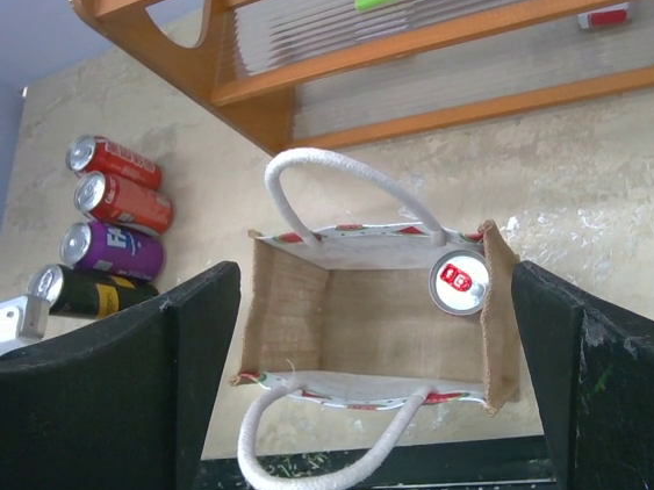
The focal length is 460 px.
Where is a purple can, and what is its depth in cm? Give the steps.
Pixel: (94, 245)
Edge pixels: (108, 271), (116, 227)
Span in pixels = √((116 - 108)² + (271 - 227)²) = 45 px
Real span ≈ 5.6 cm
Depth = focal length · real span / span in pixels = 460 · 5.6 / 45 = 57.2 cm
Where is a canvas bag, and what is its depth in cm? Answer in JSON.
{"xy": [346, 330], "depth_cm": 51.1}
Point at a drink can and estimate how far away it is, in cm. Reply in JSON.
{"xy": [91, 153], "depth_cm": 58.3}
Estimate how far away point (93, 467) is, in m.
0.074
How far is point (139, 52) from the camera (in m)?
0.390
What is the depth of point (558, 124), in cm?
49.3
